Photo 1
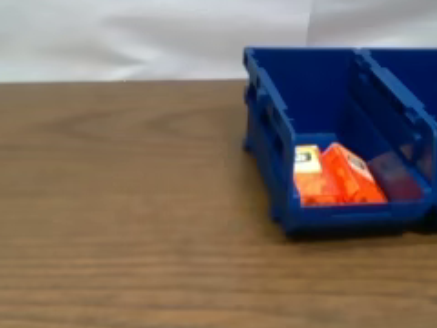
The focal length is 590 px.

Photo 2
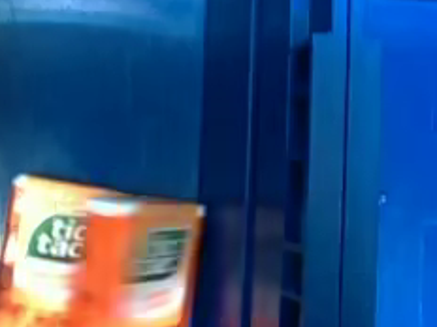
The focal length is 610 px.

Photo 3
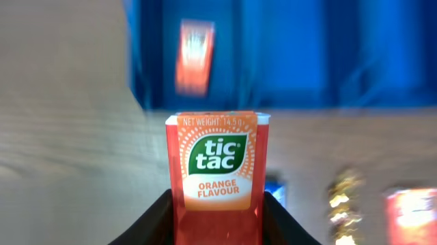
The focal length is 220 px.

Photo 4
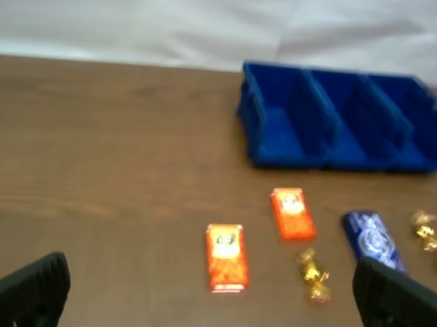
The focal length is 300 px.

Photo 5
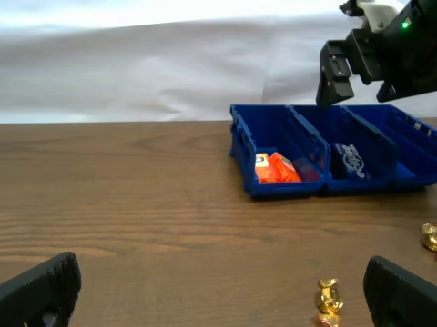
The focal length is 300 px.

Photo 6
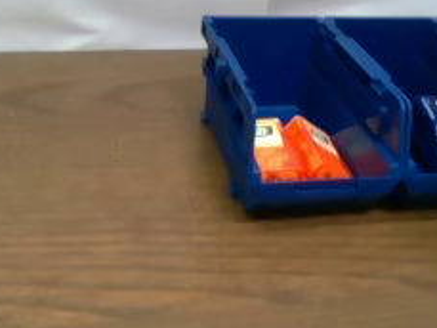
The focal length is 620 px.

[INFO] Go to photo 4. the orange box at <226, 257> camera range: 302 mm.
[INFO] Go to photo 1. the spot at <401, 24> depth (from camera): 623 mm.
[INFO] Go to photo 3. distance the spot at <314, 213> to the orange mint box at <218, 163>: 208 mm.
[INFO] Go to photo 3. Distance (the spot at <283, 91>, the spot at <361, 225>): 166 mm.
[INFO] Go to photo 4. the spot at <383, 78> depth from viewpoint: 492 mm.
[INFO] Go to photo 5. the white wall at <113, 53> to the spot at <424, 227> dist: 547 mm.
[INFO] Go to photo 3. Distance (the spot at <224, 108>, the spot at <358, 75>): 148 mm.
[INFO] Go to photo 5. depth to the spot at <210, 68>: 563 mm.
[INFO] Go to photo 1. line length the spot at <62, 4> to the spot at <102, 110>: 108 mm.
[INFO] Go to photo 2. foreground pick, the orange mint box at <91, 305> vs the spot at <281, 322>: The spot at <281, 322>.
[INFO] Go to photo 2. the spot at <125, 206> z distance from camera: 165 mm.
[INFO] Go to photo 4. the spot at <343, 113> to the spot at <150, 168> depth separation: 136 mm.
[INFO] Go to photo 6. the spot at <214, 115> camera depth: 469 mm.
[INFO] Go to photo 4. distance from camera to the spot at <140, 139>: 417 mm.
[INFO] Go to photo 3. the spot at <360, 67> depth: 236 mm.
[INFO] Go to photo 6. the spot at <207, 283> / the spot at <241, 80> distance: 126 mm.
